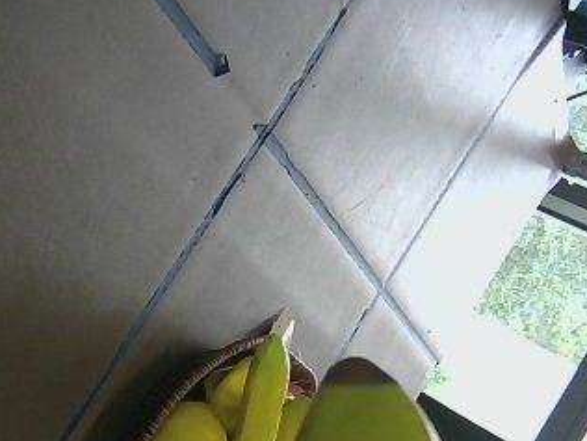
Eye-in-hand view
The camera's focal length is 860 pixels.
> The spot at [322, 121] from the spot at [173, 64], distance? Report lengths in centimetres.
Best guess: 20.9 cm.
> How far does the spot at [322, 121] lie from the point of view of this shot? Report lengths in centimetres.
The camera is 72.5 cm from the spot at [322, 121].
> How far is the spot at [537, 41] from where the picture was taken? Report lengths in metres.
About 1.068 m.
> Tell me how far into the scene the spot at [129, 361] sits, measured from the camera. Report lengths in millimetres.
642 mm from the camera.
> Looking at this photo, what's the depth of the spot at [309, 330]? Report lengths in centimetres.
That's 89.2 cm.
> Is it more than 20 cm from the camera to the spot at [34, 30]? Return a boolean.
True
